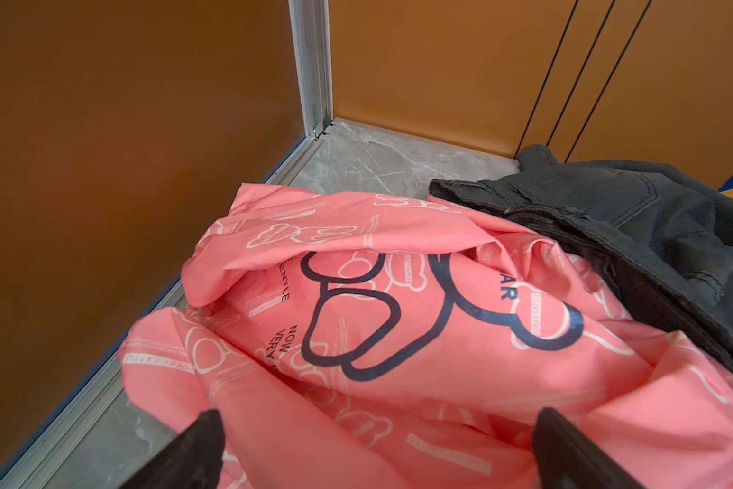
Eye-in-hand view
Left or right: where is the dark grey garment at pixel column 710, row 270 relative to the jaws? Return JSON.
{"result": "right"}
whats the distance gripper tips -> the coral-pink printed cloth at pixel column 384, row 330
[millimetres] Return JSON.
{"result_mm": 87}
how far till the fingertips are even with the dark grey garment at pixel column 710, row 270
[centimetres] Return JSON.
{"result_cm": 16.1}
